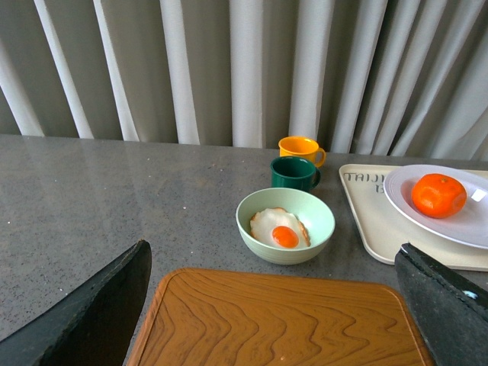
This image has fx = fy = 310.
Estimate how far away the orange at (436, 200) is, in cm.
47.2
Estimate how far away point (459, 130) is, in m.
0.624
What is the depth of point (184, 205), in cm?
51.5
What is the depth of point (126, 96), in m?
0.647
